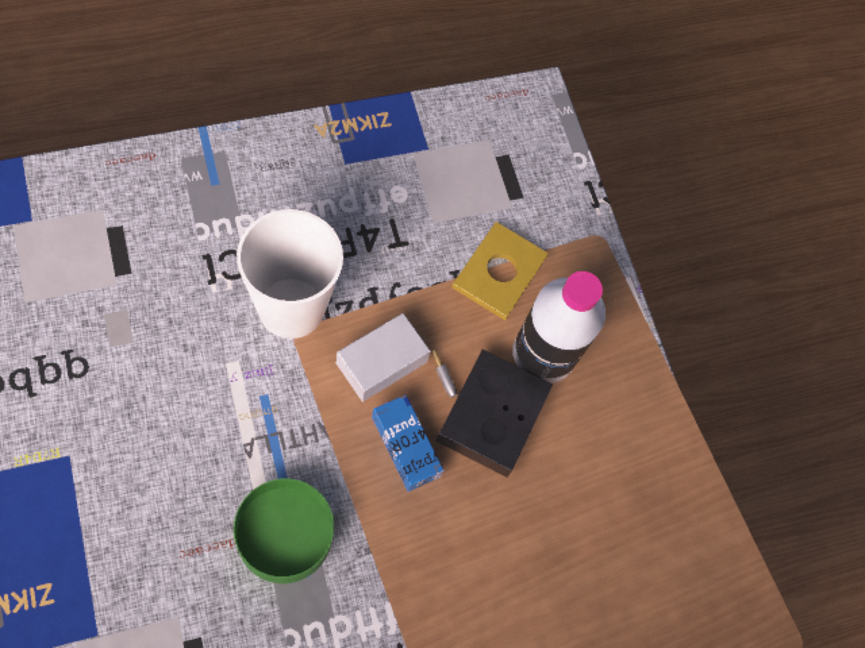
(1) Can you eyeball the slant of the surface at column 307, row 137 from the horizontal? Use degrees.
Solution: 0 degrees.
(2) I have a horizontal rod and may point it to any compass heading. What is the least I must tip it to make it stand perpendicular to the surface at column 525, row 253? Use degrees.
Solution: 90 degrees.
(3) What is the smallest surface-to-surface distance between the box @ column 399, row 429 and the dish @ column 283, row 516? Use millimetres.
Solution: 70mm.
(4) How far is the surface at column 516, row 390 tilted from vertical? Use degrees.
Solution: 89 degrees.
